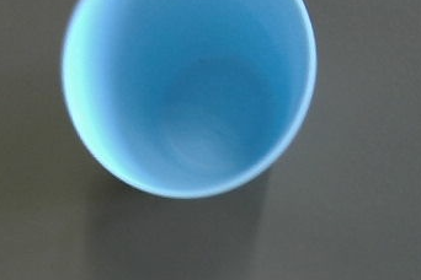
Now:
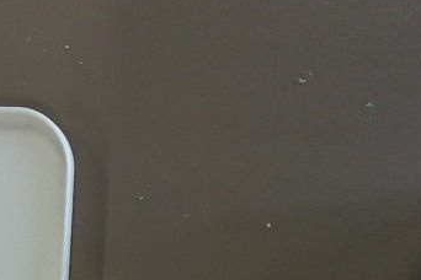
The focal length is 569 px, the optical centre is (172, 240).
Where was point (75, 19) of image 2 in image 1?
out of view
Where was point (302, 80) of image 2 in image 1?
out of view
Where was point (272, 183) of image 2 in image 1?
out of view
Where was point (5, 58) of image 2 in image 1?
out of view
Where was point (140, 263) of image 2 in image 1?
out of view
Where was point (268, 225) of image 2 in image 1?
out of view
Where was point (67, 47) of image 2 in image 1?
out of view
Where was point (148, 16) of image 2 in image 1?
out of view
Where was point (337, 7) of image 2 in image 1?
out of view
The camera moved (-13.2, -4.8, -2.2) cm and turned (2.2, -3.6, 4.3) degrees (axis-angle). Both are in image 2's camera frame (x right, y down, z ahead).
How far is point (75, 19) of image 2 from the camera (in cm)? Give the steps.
Same point in image 1: out of view, so can't triangulate
Depth ~ 32.5 cm
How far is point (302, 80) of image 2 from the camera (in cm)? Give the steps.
Same point in image 1: out of view, so can't triangulate
Depth ~ 29.5 cm
